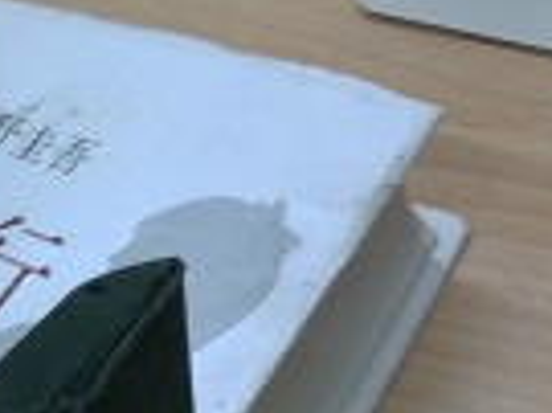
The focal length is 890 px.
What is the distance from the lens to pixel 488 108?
0.205 metres

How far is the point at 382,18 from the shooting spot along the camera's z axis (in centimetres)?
23.5

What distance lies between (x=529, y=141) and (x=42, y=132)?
4.01 inches

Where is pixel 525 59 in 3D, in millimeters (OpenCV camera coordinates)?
(61, -36, 212)

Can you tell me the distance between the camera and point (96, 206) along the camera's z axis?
16.0cm

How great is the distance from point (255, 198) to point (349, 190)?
16 millimetres

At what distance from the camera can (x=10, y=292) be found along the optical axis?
0.153 meters

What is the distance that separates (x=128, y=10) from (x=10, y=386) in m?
0.208

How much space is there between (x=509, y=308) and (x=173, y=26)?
13.2cm

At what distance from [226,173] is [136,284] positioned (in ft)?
0.225

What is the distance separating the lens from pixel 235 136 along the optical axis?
6.33 inches

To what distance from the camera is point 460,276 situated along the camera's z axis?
0.180 meters

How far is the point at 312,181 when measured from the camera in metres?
0.149

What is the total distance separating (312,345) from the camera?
5.92 inches

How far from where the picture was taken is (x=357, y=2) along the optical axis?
0.780ft

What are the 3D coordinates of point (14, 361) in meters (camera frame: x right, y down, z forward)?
(-0.021, 0.013, 0.076)

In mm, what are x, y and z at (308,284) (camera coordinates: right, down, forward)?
(5, 12, 136)
